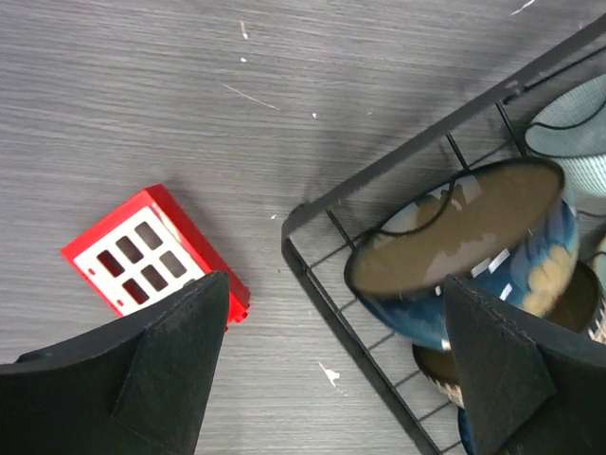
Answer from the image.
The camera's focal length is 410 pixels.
<question>Which one is more distant from the lens: point (95, 413) or point (19, 113)?</question>
<answer>Point (19, 113) is farther.</answer>
<question>Calculate the distance from point (368, 187) to point (78, 100).</question>
<answer>Around 7.5 inches, point to point.</answer>
<question>Guess how far point (55, 310) is from the lens.</question>
<answer>Roughly 11.5 inches.</answer>
<question>Is point (78, 100) less than 5.8 inches out from the lens? Write 1 for yes and 0 for no.</question>
<answer>0</answer>
